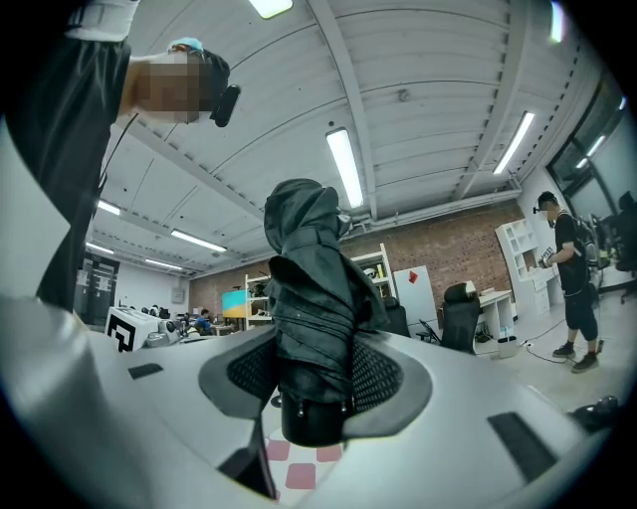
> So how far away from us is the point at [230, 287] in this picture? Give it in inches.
approx. 175.9 in
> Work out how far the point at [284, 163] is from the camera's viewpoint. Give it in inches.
approx. 70.5 in
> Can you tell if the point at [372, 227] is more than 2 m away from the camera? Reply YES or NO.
YES
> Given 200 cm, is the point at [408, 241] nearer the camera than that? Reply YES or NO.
NO
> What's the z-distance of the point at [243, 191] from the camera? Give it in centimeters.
approx. 215.2 cm
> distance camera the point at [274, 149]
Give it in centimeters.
approx. 157.9 cm
